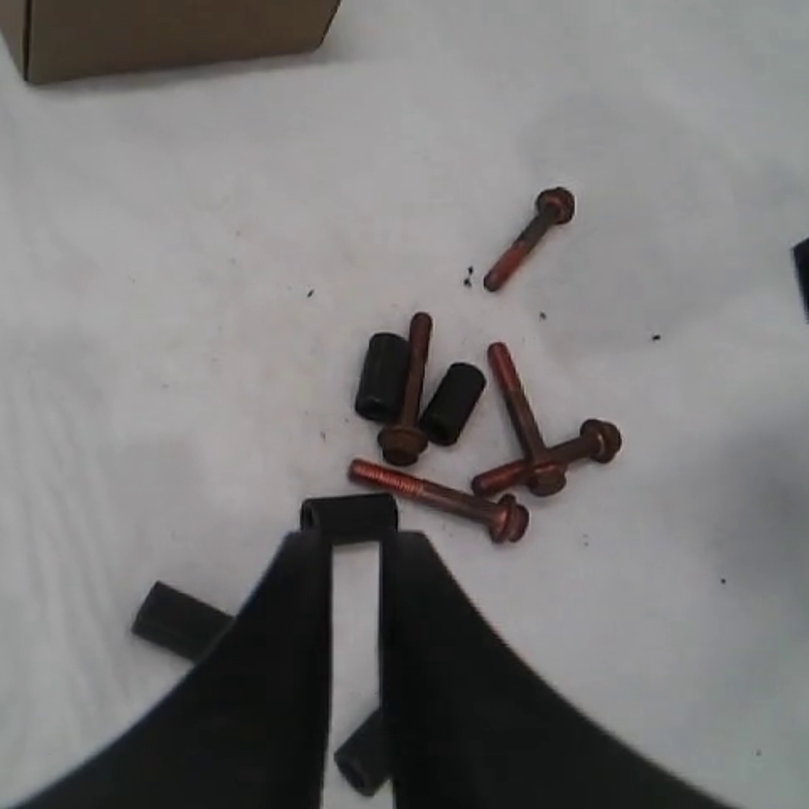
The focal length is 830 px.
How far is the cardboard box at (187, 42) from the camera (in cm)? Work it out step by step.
Physical size ≈ 14.7 cm
Endpoints: (5, 42), (321, 42)
Size in pixels = 321 - 5 = 316 px
Depth = focal length · physical size / size in pixels = 830 · 14.7 / 316 = 38.6 cm
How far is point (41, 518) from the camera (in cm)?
27.8
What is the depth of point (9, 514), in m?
0.28
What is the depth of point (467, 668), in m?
0.08
